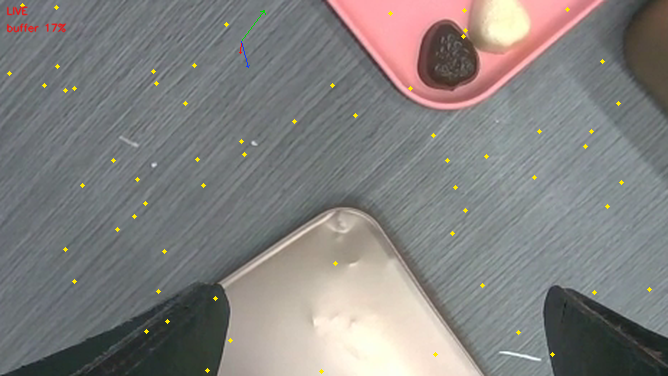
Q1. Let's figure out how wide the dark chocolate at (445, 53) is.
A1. 28 mm.

